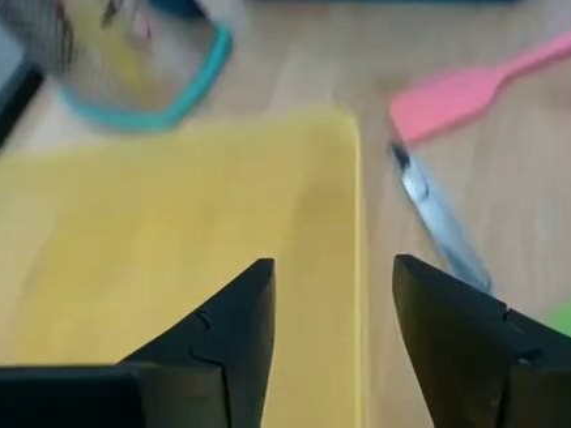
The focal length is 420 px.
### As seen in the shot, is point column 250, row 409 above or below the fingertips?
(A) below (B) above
(A)

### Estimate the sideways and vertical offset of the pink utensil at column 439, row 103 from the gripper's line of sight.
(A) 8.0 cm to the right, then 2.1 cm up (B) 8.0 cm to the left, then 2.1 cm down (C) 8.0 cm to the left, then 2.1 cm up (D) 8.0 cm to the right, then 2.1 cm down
(A)

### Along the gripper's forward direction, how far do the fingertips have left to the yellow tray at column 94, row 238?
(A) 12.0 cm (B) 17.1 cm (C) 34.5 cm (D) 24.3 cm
(B)

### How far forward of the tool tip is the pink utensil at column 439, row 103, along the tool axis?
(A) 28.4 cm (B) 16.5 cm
(B)

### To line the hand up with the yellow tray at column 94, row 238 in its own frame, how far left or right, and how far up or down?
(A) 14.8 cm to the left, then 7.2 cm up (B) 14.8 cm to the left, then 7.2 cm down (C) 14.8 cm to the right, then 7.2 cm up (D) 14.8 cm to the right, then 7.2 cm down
(B)

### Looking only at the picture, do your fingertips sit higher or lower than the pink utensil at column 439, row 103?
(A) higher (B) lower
(B)

